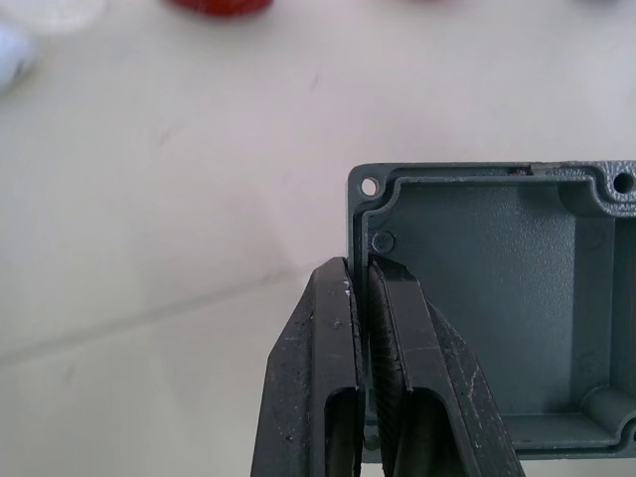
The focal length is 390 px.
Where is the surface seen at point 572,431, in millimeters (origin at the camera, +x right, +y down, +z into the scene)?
(63, 48, 96)

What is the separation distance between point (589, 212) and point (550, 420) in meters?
0.055

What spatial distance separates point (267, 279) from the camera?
0.231 m

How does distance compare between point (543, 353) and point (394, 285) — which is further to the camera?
point (543, 353)

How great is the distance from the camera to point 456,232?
10.2cm

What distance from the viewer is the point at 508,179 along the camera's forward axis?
0.292 ft

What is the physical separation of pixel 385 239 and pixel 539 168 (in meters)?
0.039

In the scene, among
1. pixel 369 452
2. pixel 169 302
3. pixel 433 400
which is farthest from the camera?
pixel 169 302

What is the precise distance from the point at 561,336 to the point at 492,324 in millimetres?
19

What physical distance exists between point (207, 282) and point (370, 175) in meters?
0.162

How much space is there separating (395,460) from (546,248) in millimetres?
70

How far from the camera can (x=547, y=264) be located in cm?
10.3

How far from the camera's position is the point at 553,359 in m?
0.103

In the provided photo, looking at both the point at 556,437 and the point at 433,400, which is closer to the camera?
the point at 433,400

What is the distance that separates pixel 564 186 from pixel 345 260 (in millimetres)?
59

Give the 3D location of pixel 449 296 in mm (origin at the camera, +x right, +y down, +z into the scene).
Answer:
(34, 16, 104)

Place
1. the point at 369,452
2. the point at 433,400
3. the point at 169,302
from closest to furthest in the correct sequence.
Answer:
the point at 433,400
the point at 369,452
the point at 169,302

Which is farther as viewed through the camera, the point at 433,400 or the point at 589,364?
the point at 589,364

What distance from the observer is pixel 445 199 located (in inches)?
3.98

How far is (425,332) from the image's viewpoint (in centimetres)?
6.6

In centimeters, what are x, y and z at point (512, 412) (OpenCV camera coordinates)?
(5.2, 4.7, 10.4)

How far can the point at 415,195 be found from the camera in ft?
0.331

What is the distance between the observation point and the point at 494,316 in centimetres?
10.3
